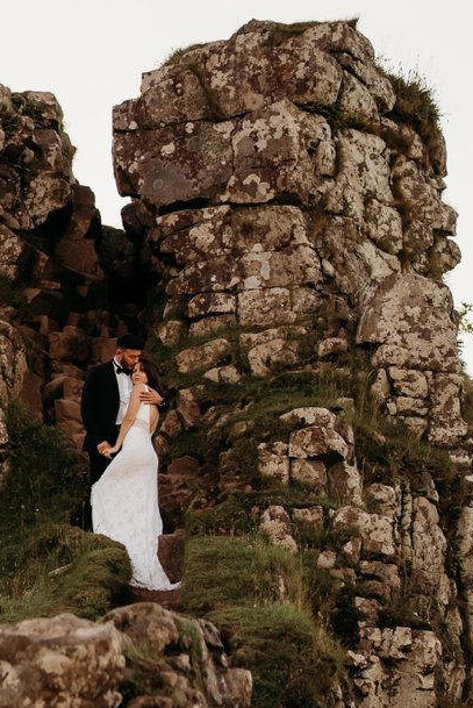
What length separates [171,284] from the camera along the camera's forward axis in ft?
71.4

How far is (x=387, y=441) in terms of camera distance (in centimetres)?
1908

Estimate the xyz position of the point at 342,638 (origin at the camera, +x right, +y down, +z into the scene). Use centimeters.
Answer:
(135, 369, 1611)

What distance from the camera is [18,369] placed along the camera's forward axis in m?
20.5

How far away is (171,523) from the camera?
60.6ft

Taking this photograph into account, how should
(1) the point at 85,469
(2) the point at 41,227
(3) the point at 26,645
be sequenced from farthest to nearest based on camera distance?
(2) the point at 41,227, (1) the point at 85,469, (3) the point at 26,645

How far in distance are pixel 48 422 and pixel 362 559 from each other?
6513 mm

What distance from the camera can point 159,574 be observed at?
16309 mm

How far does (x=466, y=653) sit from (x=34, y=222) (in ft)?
35.3

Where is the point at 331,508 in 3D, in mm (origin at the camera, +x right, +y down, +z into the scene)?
(1333, 2190, 17637)

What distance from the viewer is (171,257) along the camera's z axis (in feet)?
71.7

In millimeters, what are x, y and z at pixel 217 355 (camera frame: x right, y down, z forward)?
(-321, 19, 20624)

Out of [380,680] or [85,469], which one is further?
[85,469]

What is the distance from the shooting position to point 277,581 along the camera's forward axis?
15371 mm

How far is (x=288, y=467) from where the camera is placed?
18275 millimetres

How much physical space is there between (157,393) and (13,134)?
7.26m

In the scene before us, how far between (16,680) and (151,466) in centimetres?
697

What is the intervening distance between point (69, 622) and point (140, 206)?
483 inches

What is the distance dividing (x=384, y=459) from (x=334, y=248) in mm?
4266

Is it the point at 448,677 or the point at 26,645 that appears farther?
the point at 448,677

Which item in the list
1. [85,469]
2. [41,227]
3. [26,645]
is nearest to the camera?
[26,645]

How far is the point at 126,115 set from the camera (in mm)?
22875

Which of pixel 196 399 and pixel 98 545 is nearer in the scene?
pixel 98 545
